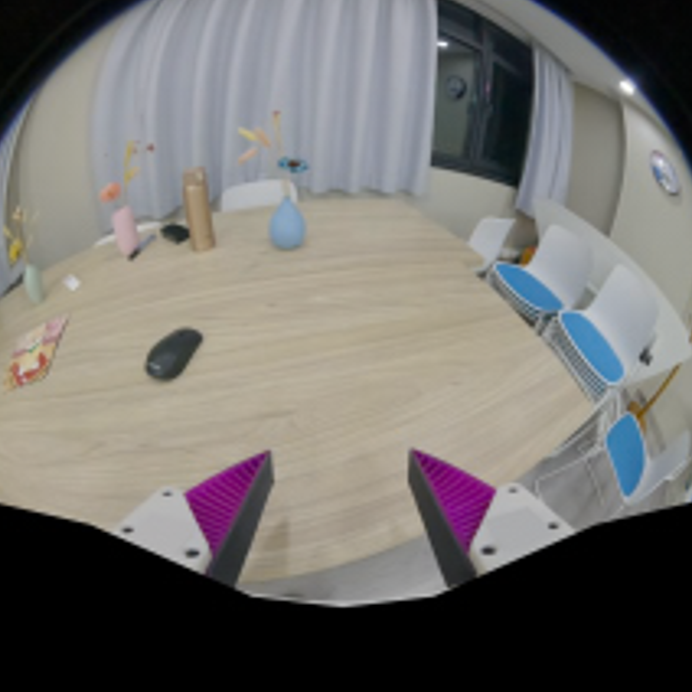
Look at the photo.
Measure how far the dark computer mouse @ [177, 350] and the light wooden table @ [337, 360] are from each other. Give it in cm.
23.4 cm.
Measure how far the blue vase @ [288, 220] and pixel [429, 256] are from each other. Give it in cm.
36.4 cm.
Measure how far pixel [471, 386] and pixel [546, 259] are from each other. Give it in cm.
150.5 cm.
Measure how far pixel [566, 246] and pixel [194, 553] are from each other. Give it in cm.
186.1 cm.
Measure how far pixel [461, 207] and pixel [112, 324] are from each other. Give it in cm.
203.1 cm.
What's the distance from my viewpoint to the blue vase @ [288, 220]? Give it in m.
0.583 m.
